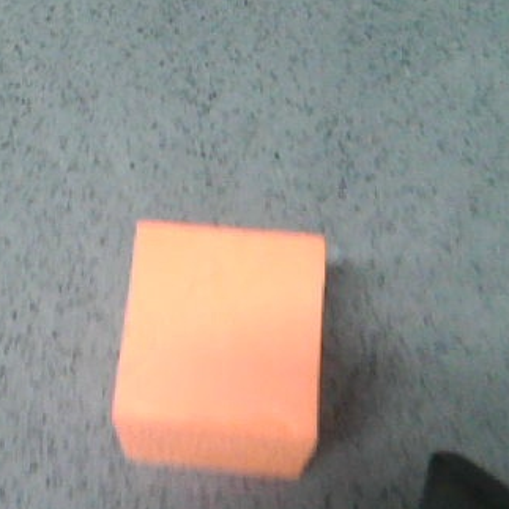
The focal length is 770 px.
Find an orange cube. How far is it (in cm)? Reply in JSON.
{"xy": [222, 328], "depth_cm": 23.0}
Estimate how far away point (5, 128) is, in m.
0.33
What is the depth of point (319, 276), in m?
0.24
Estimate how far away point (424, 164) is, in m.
0.32
